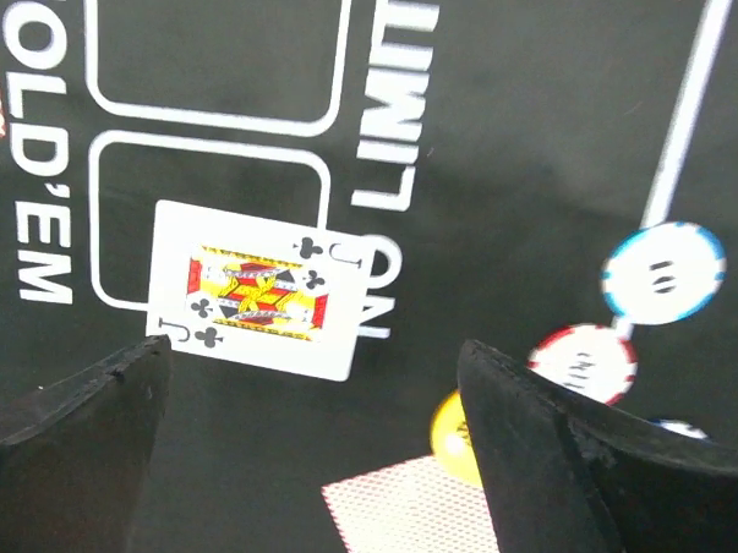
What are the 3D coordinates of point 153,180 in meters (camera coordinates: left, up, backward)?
(0.084, 0.037, -0.200)

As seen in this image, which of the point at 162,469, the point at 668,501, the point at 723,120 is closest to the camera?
the point at 668,501

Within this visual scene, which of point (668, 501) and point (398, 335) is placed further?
point (398, 335)

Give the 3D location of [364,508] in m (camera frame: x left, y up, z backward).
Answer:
(0.003, -0.108, -0.244)

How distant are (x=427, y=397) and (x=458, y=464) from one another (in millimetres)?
34

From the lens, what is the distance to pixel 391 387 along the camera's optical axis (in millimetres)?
227

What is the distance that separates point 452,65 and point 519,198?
0.181ft

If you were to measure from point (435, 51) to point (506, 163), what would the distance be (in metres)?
0.05

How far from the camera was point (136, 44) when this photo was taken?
0.611ft

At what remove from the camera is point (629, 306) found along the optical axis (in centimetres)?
21.9

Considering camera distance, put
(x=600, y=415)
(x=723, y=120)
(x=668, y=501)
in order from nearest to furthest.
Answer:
1. (x=668, y=501)
2. (x=600, y=415)
3. (x=723, y=120)

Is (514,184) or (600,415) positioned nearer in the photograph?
(600,415)

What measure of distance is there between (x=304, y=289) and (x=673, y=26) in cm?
16.1

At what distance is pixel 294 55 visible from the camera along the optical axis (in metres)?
0.19

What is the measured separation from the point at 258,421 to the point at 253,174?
0.11 metres

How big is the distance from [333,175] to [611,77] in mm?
104

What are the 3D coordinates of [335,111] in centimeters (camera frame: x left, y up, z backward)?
(1.3, 6.1, -19.5)

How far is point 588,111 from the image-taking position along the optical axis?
0.652 feet

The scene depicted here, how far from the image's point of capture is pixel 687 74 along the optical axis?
19.7cm

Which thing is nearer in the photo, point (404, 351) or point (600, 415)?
point (600, 415)

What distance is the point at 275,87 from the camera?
19.2 cm

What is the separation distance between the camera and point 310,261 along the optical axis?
21.0 cm

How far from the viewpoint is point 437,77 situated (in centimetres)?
19.4
